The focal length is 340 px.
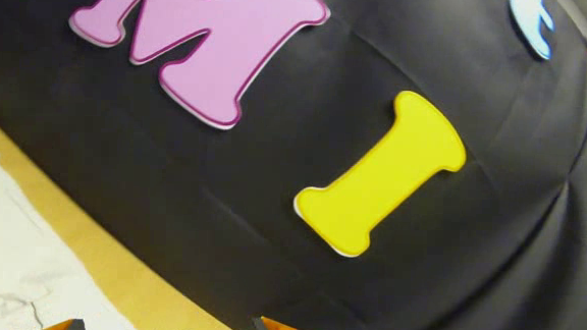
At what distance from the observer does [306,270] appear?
62.1cm

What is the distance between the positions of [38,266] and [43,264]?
13 mm

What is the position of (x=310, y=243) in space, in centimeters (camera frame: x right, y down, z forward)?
(3.8, 16.5, 60.5)

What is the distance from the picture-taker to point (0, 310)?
0.210 m

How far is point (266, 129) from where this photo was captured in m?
0.545

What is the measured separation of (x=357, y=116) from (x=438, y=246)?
357 millimetres

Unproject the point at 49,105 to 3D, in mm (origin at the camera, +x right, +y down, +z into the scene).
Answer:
(-472, -148, 507)

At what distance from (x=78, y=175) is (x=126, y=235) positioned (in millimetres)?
177

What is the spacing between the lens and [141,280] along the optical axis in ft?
1.782

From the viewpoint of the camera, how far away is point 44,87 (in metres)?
0.497

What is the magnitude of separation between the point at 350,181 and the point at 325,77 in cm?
20.4

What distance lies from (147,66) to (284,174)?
319 mm

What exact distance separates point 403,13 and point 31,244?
0.771 metres

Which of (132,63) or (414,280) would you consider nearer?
(132,63)

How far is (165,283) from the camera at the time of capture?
61.0 centimetres

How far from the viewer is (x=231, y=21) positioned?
1.600ft

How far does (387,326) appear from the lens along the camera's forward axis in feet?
2.199

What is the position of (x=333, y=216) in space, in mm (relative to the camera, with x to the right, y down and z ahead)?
(77, 103, 594)

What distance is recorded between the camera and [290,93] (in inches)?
21.02
